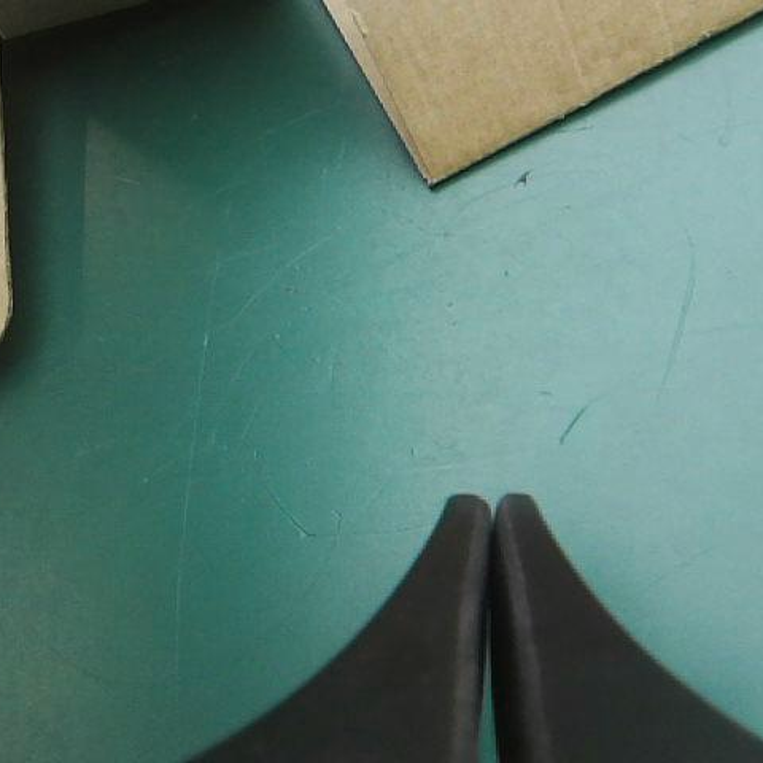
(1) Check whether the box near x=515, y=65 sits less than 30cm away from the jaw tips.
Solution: Yes
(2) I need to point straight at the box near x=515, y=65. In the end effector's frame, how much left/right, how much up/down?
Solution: 0.9cm right and 6.8cm up
